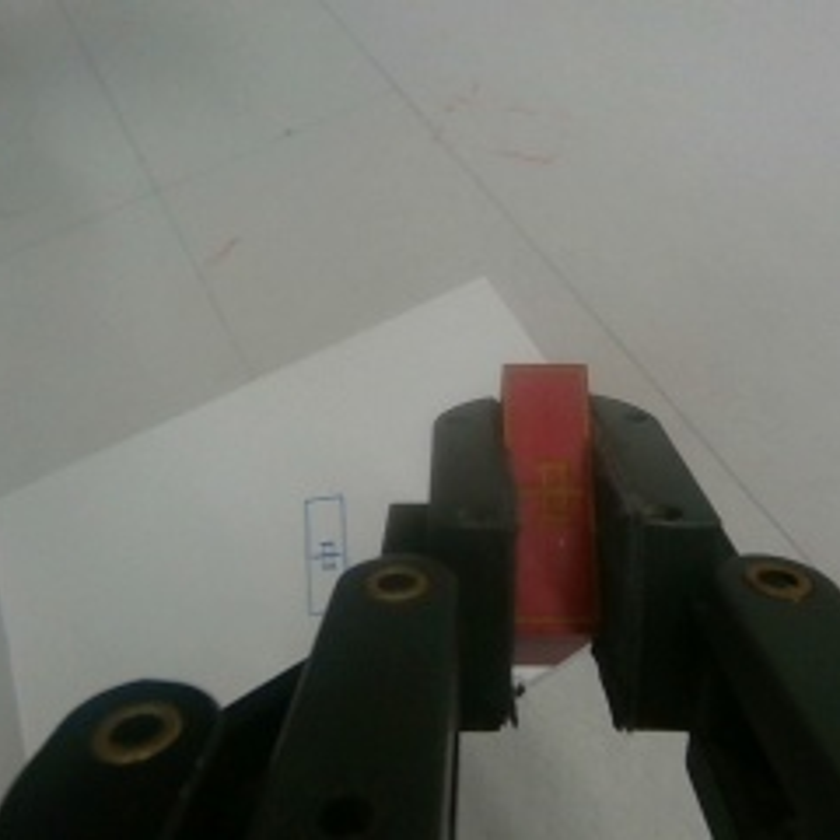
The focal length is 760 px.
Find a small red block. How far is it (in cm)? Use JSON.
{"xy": [551, 498], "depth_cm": 9.3}
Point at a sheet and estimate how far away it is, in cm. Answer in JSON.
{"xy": [169, 526], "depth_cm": 19.1}
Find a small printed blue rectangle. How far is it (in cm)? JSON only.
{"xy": [323, 554], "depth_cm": 18.4}
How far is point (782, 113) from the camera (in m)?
0.253
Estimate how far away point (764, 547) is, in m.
0.176
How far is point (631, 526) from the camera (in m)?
0.076
